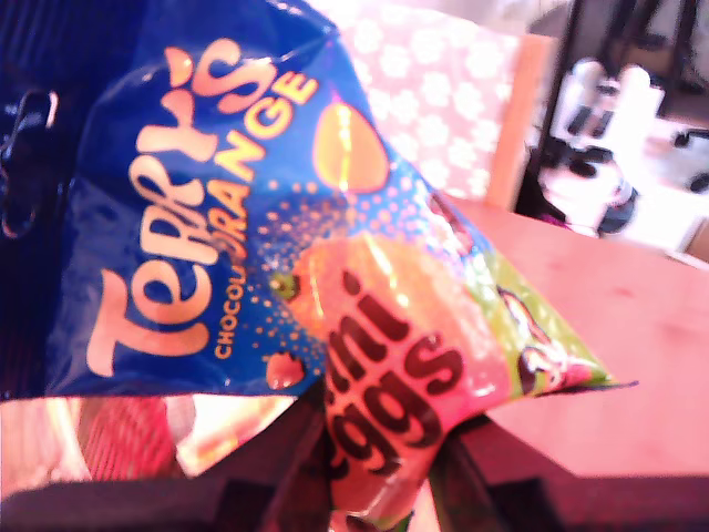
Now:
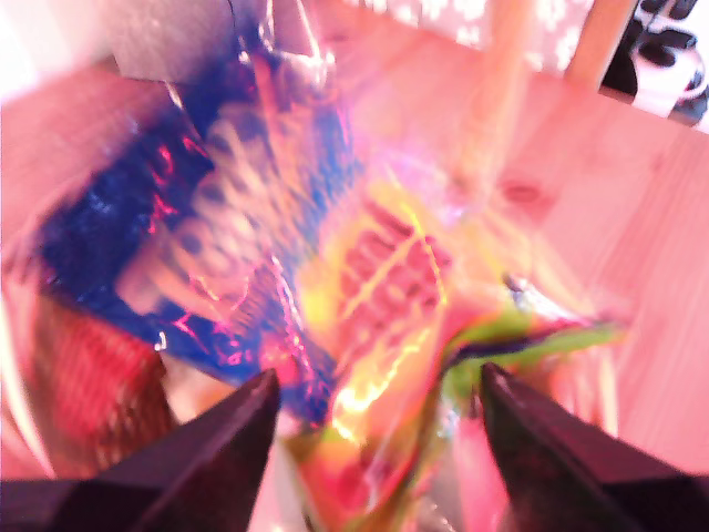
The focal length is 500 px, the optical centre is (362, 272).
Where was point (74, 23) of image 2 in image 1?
hidden
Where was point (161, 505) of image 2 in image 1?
on the gripper
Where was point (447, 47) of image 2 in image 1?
hidden
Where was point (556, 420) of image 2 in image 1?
on the gripper
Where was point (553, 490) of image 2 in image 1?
on the gripper
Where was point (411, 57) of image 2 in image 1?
hidden
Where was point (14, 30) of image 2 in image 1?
hidden
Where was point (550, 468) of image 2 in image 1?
on the gripper
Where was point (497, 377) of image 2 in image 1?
on the gripper
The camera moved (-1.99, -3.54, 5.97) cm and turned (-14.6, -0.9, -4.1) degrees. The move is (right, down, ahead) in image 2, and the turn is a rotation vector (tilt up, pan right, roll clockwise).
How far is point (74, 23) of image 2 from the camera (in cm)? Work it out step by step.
Same point in image 1: hidden, so can't triangulate
Depth by eye ≈ 45.2 cm
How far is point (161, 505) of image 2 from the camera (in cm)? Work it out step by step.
Same point in image 1: it moves with the camera, so can't triangulate
Depth by eye ≈ 7.5 cm
